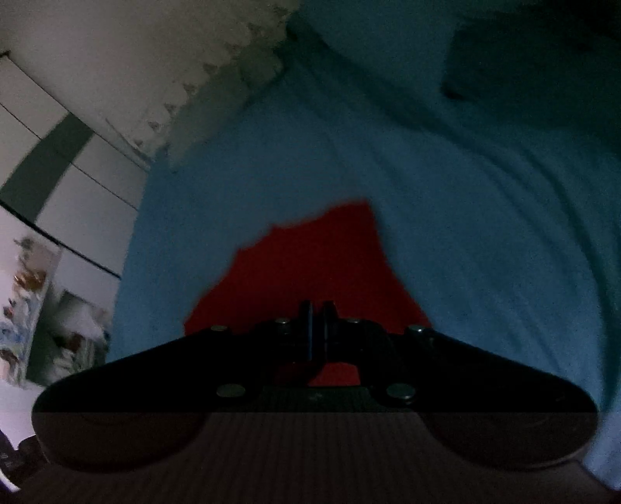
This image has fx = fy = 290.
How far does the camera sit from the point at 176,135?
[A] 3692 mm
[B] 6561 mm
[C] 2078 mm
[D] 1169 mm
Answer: D
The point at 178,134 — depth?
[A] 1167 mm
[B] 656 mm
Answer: A
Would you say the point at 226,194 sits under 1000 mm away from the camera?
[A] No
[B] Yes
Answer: B
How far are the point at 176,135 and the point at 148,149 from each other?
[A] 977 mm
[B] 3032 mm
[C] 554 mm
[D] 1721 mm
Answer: C
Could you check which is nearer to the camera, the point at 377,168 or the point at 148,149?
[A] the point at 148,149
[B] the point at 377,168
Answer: B
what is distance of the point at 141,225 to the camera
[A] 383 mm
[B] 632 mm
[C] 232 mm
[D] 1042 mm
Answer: D
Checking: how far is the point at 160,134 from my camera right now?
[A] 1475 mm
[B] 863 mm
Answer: A
